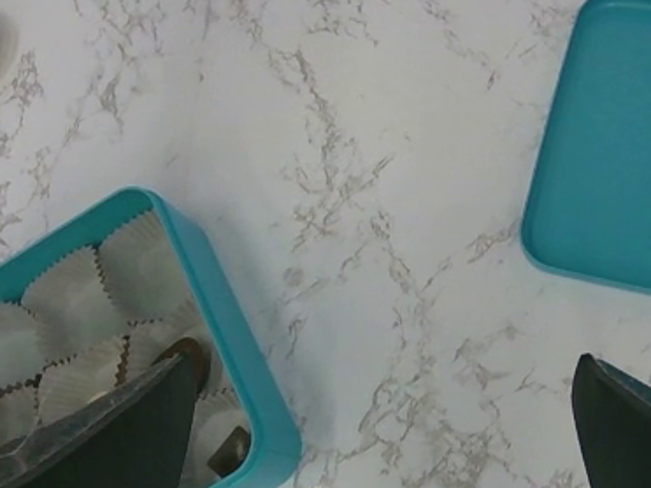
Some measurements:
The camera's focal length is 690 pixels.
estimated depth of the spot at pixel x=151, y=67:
519 millimetres
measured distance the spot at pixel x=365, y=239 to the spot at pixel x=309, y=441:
122 millimetres
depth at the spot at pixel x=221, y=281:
411 millimetres
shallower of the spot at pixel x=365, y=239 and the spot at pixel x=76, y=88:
the spot at pixel x=365, y=239
